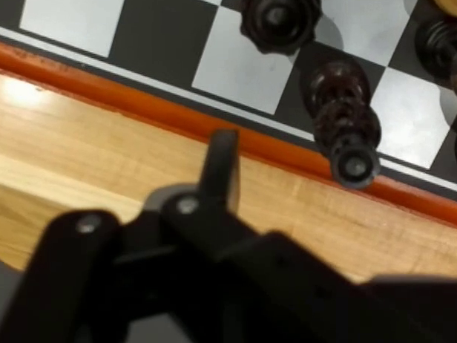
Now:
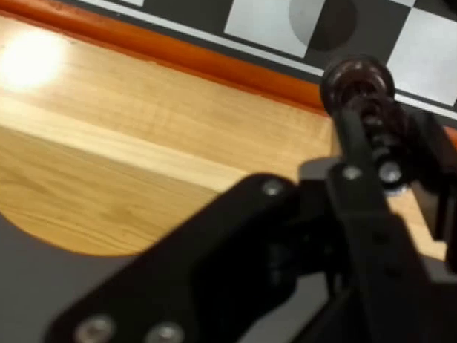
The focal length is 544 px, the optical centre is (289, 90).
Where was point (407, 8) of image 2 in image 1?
[382, 67]
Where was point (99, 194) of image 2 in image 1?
hidden
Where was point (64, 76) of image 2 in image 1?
[28, 124]
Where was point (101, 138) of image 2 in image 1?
[66, 187]
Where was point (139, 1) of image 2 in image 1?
[104, 52]
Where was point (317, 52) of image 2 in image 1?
[287, 109]
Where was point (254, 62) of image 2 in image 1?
[223, 117]
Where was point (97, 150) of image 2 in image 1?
[61, 199]
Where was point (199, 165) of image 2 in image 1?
hidden
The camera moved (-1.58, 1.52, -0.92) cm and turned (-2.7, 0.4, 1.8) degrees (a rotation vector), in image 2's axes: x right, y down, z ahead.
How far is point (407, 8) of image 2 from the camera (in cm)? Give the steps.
In image 1: (382, 67)
Lens distortion: small
With the camera's turn undone = (382, 67) rotated by (2.7, -0.4, -1.8) degrees = (377, 38)
Shift in x = 377 - 407 = -30 px
Pixels from centre = 377 - 289 = 88 px
Depth = (focal length * move right - pixels from centre * move ahead) / shift = (544 * (-1.58) - 88 * (-0.92)) / (-30) = (-859.52 - (-80.96)) / (-30) = -778.56 / (-30) = 26.0 cm
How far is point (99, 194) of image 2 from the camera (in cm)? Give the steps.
In image 1: hidden, so can't triangulate
Depth: about 69.0 cm
